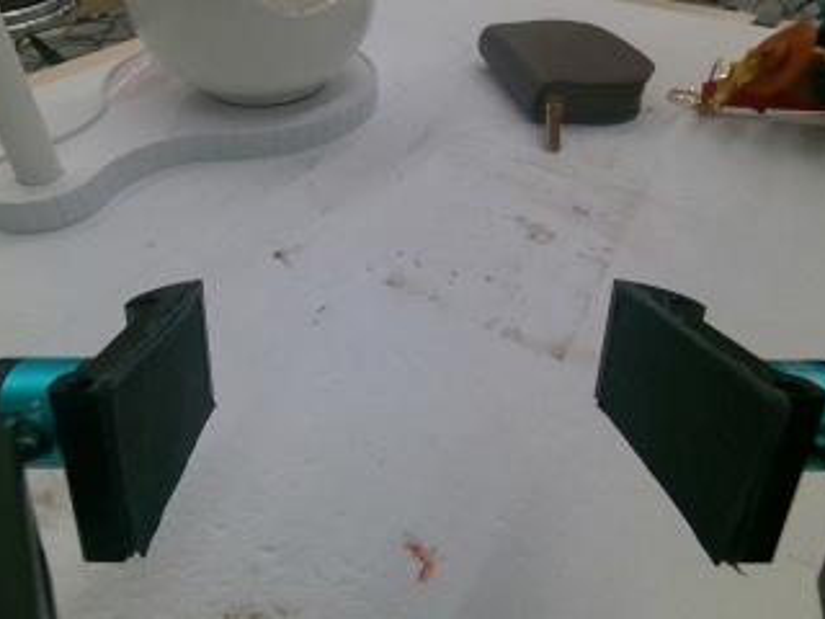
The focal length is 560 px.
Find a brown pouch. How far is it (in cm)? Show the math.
Pixel: (555, 58)
Edges: (493, 72), (650, 72)
Size in the image = 650 - 493 = 157 px
Real size ≈ 9.4 cm
Distance from the camera = focal length × real size / size in the image = 560 × 9.4 / 157 = 33.5 cm
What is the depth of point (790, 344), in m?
0.209
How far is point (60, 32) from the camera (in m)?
2.222
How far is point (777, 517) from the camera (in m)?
0.071
